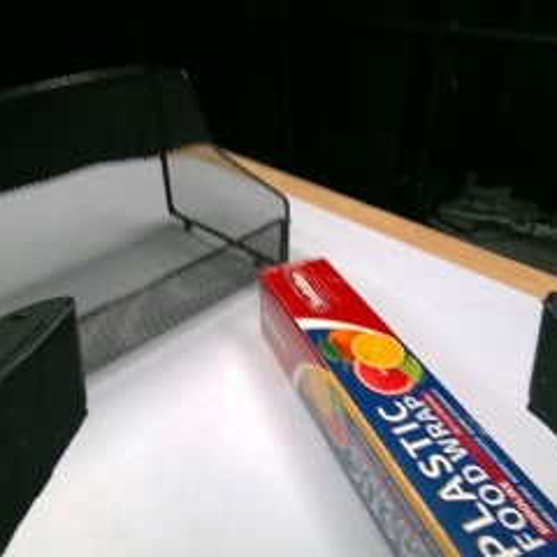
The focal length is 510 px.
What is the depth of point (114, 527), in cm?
26.2
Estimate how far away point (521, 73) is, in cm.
185.6
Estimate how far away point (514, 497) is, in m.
0.211
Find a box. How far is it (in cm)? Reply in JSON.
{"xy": [453, 502], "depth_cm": 21.1}
